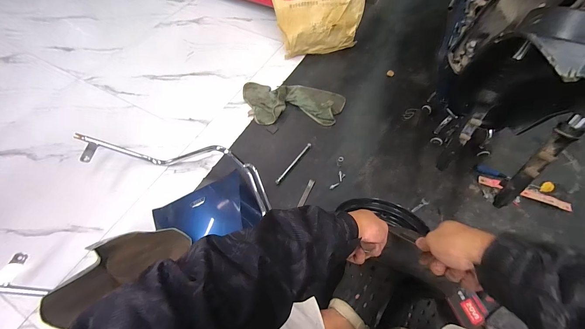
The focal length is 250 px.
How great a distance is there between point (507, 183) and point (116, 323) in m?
0.870

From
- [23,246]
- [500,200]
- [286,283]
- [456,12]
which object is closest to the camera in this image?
[286,283]

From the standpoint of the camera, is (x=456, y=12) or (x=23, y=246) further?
(x=456, y=12)

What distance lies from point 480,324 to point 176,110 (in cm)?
139.6

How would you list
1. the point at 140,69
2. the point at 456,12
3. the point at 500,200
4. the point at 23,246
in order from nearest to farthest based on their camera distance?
the point at 500,200 < the point at 23,246 < the point at 456,12 < the point at 140,69

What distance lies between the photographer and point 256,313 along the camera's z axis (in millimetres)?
228

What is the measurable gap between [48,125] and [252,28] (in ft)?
3.772

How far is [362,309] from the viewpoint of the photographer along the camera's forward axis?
56.6 cm

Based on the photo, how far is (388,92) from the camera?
1266mm

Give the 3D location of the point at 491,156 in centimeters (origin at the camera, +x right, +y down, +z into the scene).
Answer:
(81.6, -3.1, 100.9)

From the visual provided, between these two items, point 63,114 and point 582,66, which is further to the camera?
point 63,114

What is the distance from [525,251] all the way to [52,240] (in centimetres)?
118.4

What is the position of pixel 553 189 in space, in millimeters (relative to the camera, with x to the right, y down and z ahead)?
(994, 96, 936)

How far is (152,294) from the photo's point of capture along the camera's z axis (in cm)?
18.5

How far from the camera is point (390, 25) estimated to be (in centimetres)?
155.9

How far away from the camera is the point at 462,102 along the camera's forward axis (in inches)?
31.16

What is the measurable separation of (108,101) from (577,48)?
1605mm

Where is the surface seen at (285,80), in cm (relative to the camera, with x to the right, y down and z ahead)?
(-3.7, -43.2, 126.9)

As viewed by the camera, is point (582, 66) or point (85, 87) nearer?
point (582, 66)

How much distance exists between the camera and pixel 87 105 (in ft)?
3.891

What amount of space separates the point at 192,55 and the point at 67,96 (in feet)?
2.101

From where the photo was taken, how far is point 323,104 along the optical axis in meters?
1.168

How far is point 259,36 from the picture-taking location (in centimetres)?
147.9
